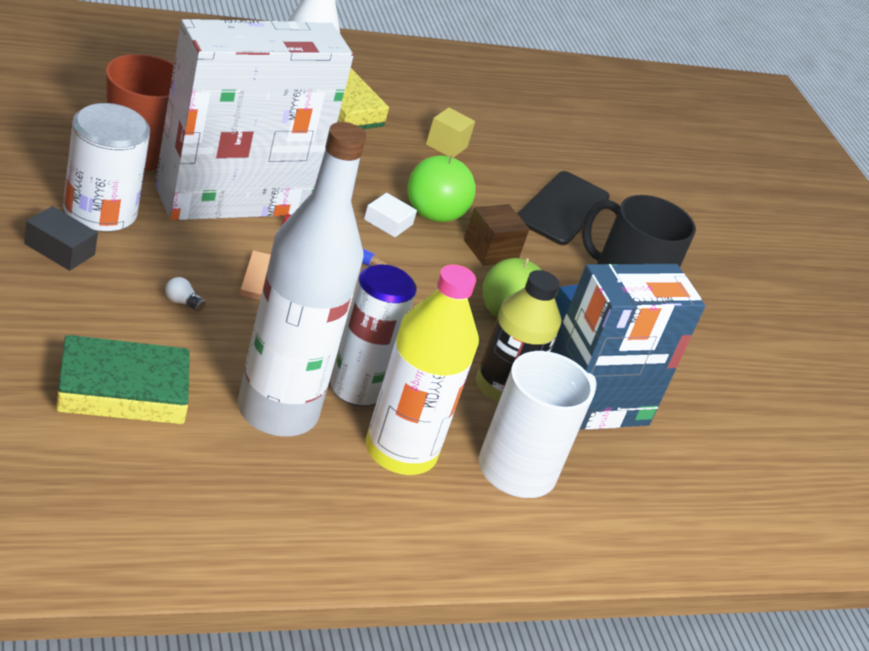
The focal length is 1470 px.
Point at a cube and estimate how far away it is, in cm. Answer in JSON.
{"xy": [496, 234], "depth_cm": 157.6}
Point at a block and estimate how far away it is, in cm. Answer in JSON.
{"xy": [390, 214], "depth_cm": 159.3}
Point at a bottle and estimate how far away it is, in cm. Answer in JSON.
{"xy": [424, 377], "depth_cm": 125.0}
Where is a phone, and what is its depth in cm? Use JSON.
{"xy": [561, 207], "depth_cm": 171.6}
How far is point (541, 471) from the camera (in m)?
1.32
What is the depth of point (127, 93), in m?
1.50
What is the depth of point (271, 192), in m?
1.55
